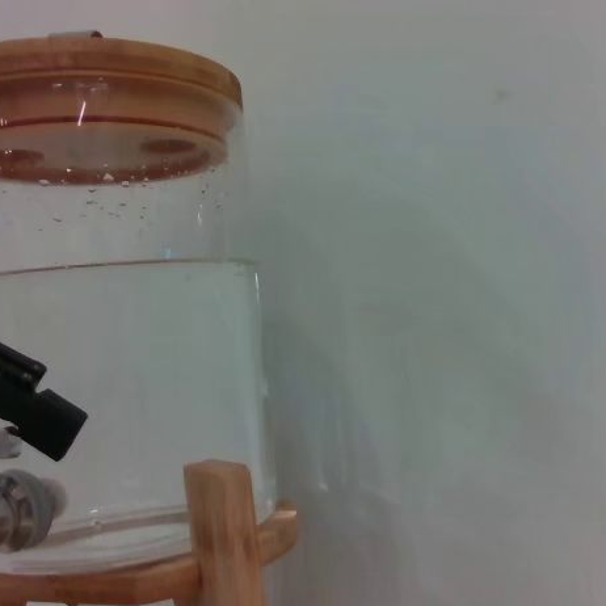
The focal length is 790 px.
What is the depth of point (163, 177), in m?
0.36
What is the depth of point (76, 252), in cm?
34.4
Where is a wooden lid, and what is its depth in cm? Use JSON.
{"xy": [85, 106], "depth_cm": 33.7}
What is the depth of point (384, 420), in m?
0.48
